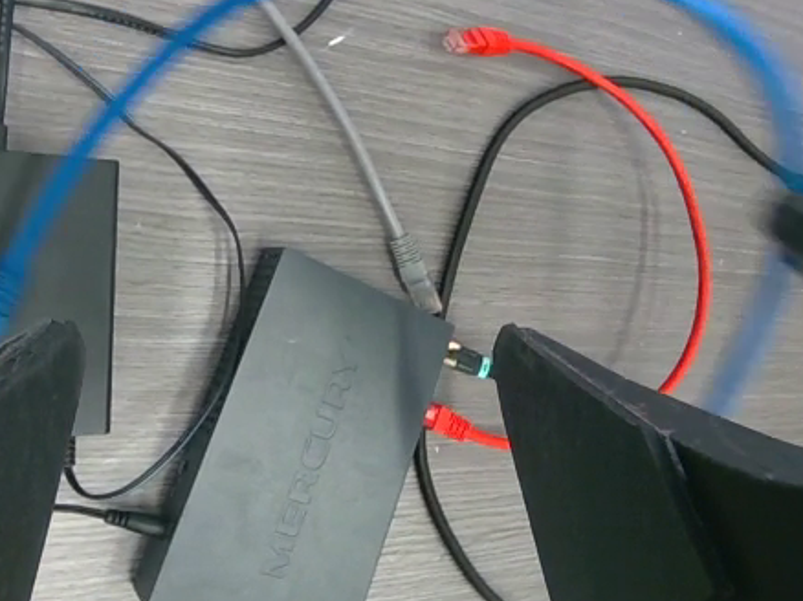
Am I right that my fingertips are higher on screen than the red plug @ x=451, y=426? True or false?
True
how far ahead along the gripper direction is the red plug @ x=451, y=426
Approx. 79 mm
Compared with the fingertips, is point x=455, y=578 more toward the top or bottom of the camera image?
Bottom
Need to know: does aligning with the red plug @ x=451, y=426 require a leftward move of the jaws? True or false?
False
